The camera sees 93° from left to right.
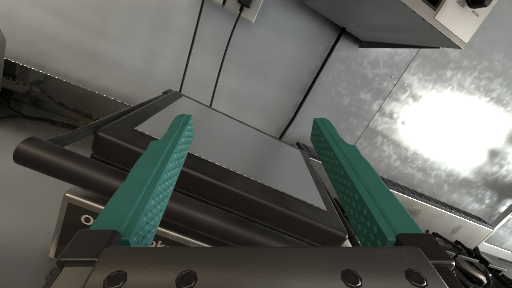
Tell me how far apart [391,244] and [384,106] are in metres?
0.896

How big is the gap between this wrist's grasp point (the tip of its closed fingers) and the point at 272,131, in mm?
664

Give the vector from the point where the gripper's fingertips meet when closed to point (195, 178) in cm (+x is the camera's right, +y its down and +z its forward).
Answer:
(-7.4, 5.5, 13.7)

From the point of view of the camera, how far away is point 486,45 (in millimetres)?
825

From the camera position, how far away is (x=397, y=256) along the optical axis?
0.061 metres

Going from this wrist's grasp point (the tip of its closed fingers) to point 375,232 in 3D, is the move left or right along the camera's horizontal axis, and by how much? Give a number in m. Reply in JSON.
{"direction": "right", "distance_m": 0.044}

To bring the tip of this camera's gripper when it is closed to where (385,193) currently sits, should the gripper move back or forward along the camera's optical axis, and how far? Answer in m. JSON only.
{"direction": "back", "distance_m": 0.070}

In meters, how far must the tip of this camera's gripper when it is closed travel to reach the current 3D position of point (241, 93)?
0.606

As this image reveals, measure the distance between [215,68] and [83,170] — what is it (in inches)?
22.12

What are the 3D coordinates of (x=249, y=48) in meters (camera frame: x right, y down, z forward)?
(-0.019, -0.275, 0.702)

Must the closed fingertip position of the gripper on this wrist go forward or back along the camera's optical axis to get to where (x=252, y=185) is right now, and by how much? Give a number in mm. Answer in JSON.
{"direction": "forward", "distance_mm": 171}

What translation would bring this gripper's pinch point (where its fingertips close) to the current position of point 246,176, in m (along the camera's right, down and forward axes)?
(-0.012, 0.058, 0.180)

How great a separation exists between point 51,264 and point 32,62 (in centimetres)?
55.3

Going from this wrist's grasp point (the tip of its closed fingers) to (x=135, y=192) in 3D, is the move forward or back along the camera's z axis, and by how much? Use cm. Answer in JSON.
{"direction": "back", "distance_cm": 7.6}

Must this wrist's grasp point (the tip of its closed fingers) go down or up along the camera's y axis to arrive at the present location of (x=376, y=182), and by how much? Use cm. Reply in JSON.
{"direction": "down", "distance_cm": 2.8}

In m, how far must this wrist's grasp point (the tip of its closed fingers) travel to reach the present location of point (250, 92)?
0.609

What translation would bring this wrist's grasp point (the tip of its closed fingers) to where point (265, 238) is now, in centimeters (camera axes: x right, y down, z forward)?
(1.1, 10.2, 6.5)

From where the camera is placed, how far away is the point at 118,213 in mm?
82

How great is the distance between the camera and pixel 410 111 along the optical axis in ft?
2.912

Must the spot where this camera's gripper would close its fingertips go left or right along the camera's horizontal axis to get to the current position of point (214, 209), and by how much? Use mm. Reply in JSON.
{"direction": "left", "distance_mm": 38}
